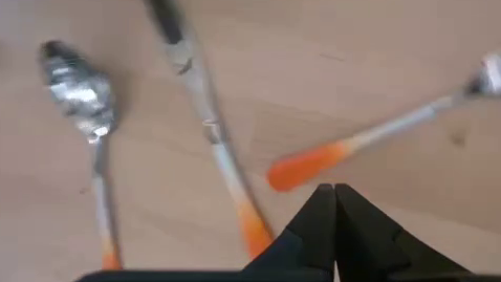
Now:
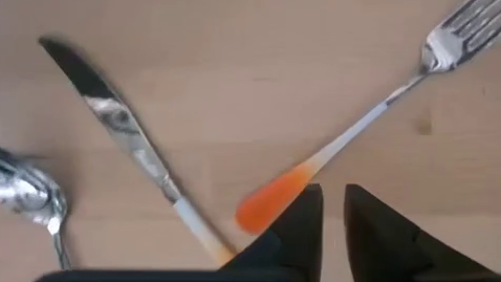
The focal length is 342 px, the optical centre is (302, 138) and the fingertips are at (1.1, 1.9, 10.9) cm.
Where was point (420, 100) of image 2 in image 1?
[463, 115]
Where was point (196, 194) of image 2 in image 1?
[234, 143]
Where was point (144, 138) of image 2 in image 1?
[205, 81]
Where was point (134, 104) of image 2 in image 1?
[204, 45]
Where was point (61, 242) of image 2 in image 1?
[98, 152]
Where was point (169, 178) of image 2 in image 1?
[214, 122]
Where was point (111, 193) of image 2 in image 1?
[158, 120]
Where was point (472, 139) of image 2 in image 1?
[498, 162]
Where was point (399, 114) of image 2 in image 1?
[442, 123]
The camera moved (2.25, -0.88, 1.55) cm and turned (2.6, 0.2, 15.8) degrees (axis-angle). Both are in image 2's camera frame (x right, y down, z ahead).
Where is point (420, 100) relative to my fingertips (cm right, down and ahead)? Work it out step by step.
Match in image 1: (463, 115)
Lens distortion: small
Without the rotation = (463, 115) rotated by (-2.6, -0.2, -15.8) degrees = (451, 88)
Parallax in x = 451 - 420 = 31 px
Pixels from centre = 451 - 302 = 149 px
Depth = (focal length * move right - pixels from centre * move ahead) / parallax = (342 * 2.25 - 149 * 1.55) / 31 = (769.5 - 230.95) / 31 = 538.55 / 31 = 17.4 cm
Right of the camera = (x - centre x) * depth / focal length = (420 - 302) * 17.4 / 342 = 6.0 cm
Down from the camera = (y - centre y) * depth / focal length = (100 - 138) * 17.4 / 342 = -1.9 cm
Offset = (right, down, depth) - fingertips = (6.0, -1.9, 17.4) - (1.1, 1.9, 10.9) = (4.9, -3.8, 6.5) cm
Between the fingers? no
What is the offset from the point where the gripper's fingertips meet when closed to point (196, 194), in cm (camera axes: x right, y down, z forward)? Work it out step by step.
Match in image 1: (234, 143)
Lens distortion: small
Without the rotation = (234, 143) rotated by (-2.6, -0.2, -15.8) degrees = (239, 177)
Parallax in x = 239 - 196 = 43 px
Pixels from centre = 239 - 302 = -63 px
Depth = (focal length * move right - pixels from centre * move ahead) / parallax = (342 * 2.25 - (-63) * 1.55) / 43 = (769.5 - (-97.65)) / 43 = 867.15 / 43 = 20.2 cm
Right of the camera = (x - centre x) * depth / focal length = (196 - 302) * 20.2 / 342 = -6.3 cm
Down from the camera = (y - centre y) * depth / focal length = (194 - 138) * 20.2 / 342 = 3.3 cm
Offset = (right, down, depth) - fingertips = (-6.3, 3.3, 20.2) - (1.1, 1.9, 10.9) = (-7.4, 1.4, 9.3) cm
Between the fingers? no
